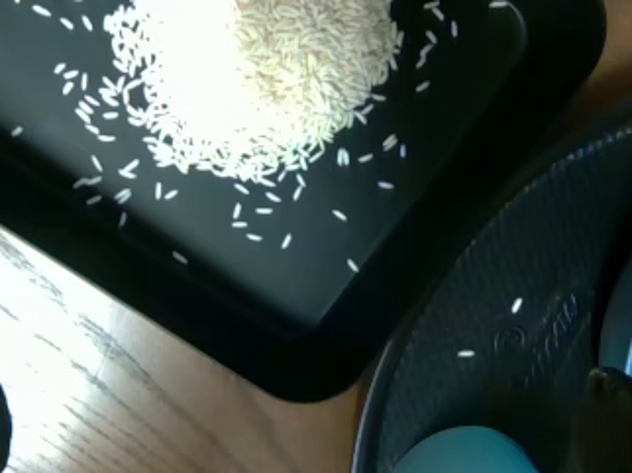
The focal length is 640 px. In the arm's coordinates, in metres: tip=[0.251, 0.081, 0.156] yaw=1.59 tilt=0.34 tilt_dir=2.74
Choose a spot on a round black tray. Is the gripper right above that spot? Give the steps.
Round black tray: pixel (544, 258)
Spot straight below the gripper: (231, 205)
Error right in the image ≈ 0.135 m
Error up in the image ≈ -0.026 m
Image right, in the arm's axes = (cos(yaw), sin(yaw)) = (cos(1.59), sin(1.59)) = (-0.019, 1.000)
Image up, in the arm's axes = (-sin(yaw), cos(yaw)) = (-1.000, -0.019)
Move = error right * image right + error up * image up = 0.135 * (-0.019, 1.000) + (-0.026) * (-1.000, -0.019) = (0.023, 0.135) m
New position = tip + move = (0.251, 0.081) + (0.023, 0.135) = (0.274, 0.216) m
Distance to move = sqrt(0.023^2 + 0.135^2) = 0.137 m
Lined up (within 0.02 m)? 0.137 >= 0.02, so no
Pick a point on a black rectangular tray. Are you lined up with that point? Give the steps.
Black rectangular tray: pixel (285, 316)
Spot straight below the gripper: (231, 205)
Error right in the image ≈ 0.022 m
Error up in the image ≈ -0.048 m
Image right, in the arm's axes = (cos(yaw), sin(yaw)) = (cos(1.59), sin(1.59)) = (-0.019, 1.000)
Image up, in the arm's axes = (-sin(yaw), cos(yaw)) = (-1.000, -0.019)
Move = error right * image right + error up * image up = 0.022 * (-0.019, 1.000) + (-0.048) * (-1.000, -0.019) = (0.048, 0.023) m
New position = tip + move = (0.251, 0.081) + (0.048, 0.023) = (0.299, 0.104) m
Distance to move = sqrt(0.048^2 + 0.023^2) = 0.053 m
Lined up (within 0.02 m)? 0.053 >= 0.02, so no
